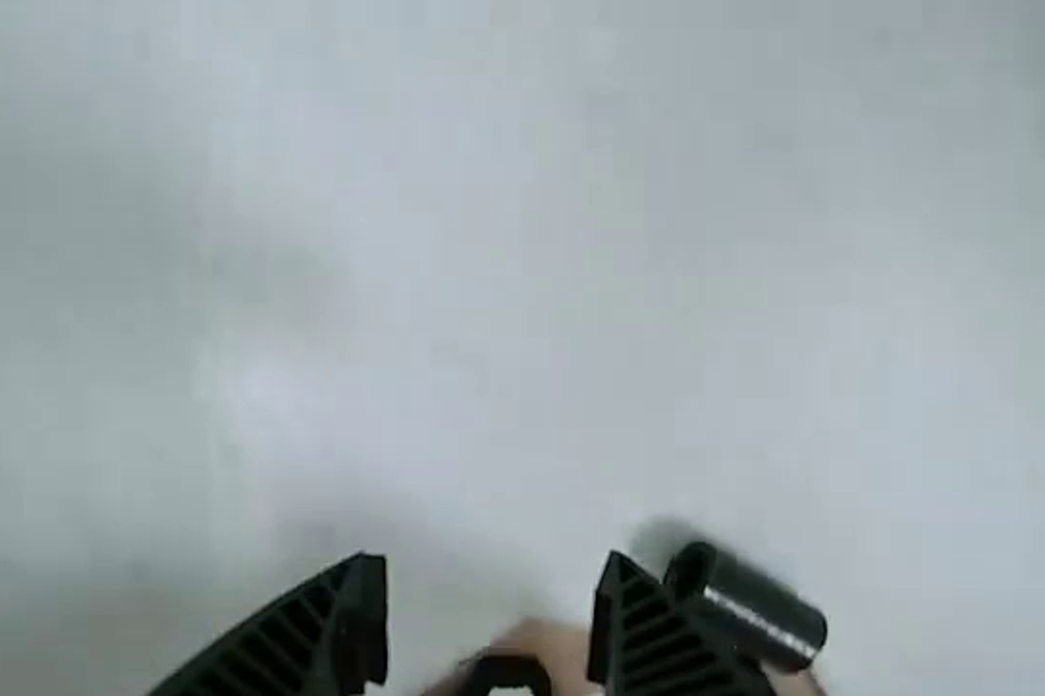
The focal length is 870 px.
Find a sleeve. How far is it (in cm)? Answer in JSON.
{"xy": [747, 600], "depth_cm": 18.8}
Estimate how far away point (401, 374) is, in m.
0.184
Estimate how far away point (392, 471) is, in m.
0.193
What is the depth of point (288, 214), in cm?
17.1
